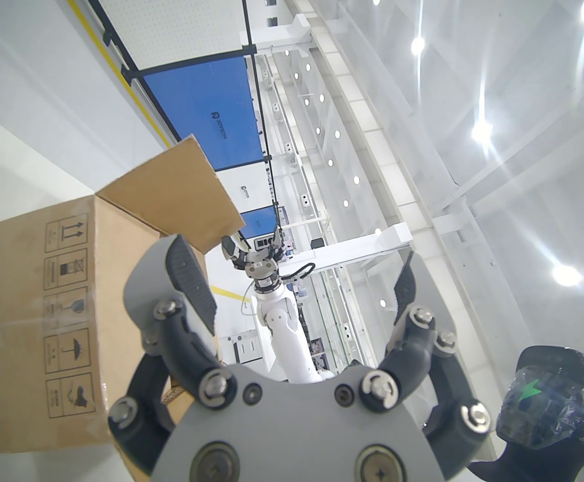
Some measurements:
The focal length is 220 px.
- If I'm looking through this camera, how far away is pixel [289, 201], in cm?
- 713.2 cm, roughly.
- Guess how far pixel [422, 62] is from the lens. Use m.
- The camera is 4.005 m from pixel [422, 62].
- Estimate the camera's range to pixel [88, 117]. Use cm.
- Looks like 127.9 cm.
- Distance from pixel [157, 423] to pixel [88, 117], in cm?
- My estimate is 195.5 cm.
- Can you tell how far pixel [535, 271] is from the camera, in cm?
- Around 320.0 cm.
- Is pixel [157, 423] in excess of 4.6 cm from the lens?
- Yes.
